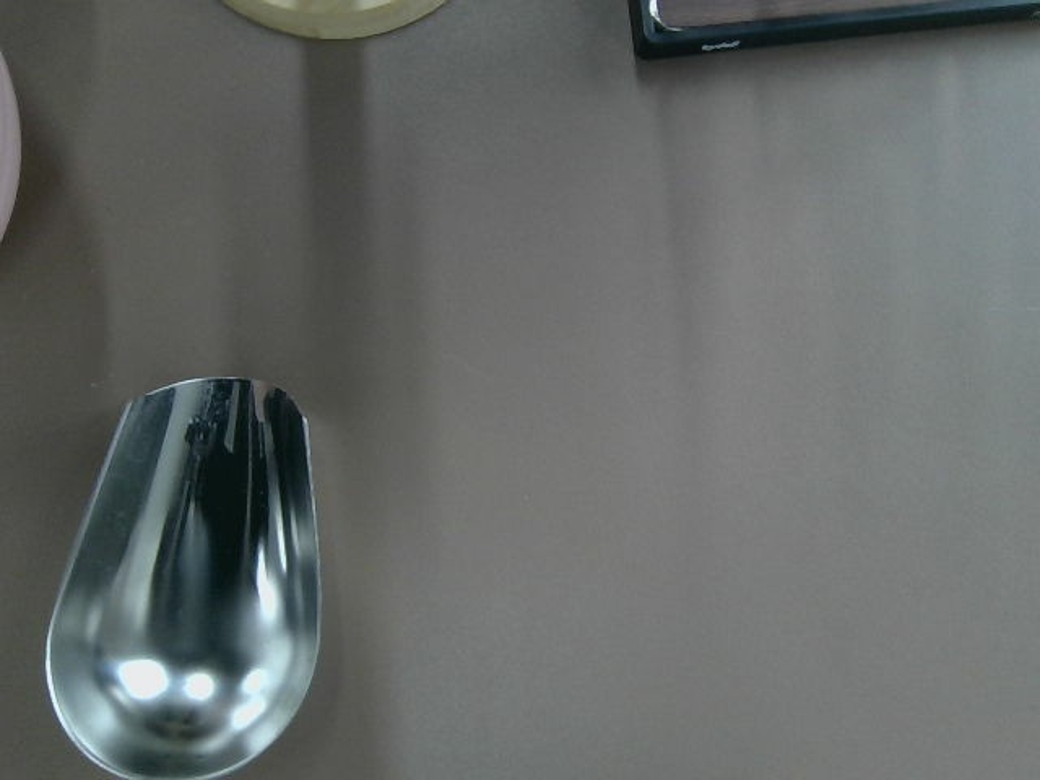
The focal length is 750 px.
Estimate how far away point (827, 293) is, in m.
0.32
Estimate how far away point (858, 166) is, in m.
0.32
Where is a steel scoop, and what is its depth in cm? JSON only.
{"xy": [187, 569], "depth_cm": 27.7}
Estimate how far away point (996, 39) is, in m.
0.32
